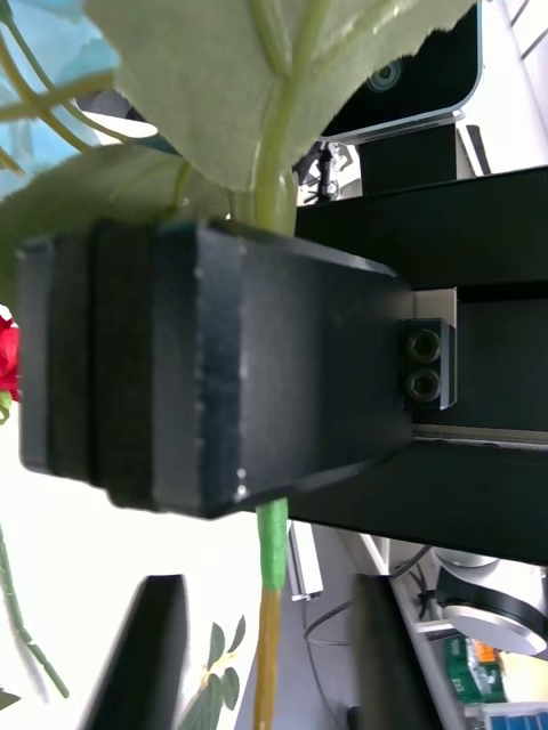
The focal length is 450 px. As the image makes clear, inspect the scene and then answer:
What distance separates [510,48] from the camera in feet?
12.773

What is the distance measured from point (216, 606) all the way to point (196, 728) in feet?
0.385

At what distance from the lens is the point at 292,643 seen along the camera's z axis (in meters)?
1.932

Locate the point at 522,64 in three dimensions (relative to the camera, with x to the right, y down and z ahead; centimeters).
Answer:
(220.1, -265.0, 389.0)

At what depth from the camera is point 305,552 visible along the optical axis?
215.5cm

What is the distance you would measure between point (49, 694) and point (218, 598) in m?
0.228

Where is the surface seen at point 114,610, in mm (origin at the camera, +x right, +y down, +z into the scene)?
(-144, 226, 407)

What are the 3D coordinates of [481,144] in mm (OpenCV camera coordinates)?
(1885, -1993, 3990)

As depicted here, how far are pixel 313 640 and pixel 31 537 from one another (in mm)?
2109

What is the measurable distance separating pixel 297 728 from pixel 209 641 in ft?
5.570

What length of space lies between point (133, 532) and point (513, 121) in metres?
4.863

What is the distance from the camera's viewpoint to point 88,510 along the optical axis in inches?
16.63

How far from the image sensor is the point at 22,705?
1.035 ft

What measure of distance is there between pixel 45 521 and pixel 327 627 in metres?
2.260

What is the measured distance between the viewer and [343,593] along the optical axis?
252.5cm

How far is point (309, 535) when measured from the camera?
227.9cm

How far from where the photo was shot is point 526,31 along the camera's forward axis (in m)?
3.754

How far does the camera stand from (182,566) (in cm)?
50.1
